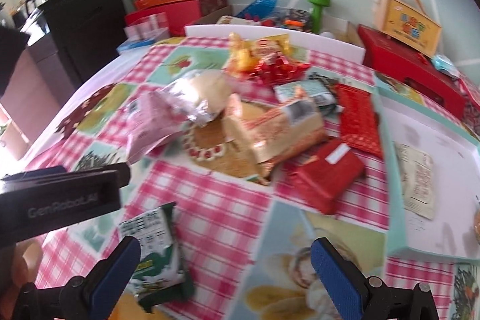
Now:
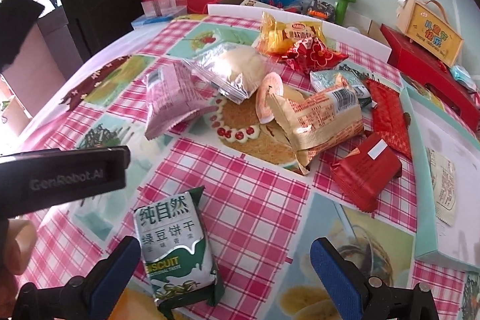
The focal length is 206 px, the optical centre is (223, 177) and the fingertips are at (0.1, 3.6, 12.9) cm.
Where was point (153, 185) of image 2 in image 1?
[136, 203]
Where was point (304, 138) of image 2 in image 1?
[259, 153]
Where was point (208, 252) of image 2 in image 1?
[176, 256]
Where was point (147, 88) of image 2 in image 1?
[128, 116]
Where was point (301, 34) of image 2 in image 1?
[266, 50]
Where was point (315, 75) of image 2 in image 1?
[279, 89]
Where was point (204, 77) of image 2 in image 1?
[176, 104]
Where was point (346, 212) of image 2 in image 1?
[308, 216]
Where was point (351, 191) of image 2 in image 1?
[311, 197]
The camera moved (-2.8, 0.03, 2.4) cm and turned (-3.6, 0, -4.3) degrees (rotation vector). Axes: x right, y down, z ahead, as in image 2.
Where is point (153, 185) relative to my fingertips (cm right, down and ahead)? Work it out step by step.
In image 1: (136, 203)
Lens distortion: too large to triangulate
Depth ≈ 16.5 cm
Right of the camera ≈ -5.9 cm
Down from the camera ≈ 0.7 cm
Offset = (right, down, depth) − fingertips = (-5.9, 0.7, 16.5) − (0.1, 3.6, 12.9) = (-6.0, -2.9, 3.6) cm
Between the fingers? no
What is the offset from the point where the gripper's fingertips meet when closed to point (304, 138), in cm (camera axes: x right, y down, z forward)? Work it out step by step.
In image 1: (259, 153)
Lens distortion: too large to triangulate
Depth ≈ 14.3 cm
Right of the camera ≈ 6.1 cm
Down from the camera ≈ -2.9 cm
Offset = (right, down, depth) − fingertips = (6.1, -2.9, 14.3) − (0.1, 3.6, 12.9) = (6.0, -6.5, 1.4) cm
Between the fingers? no
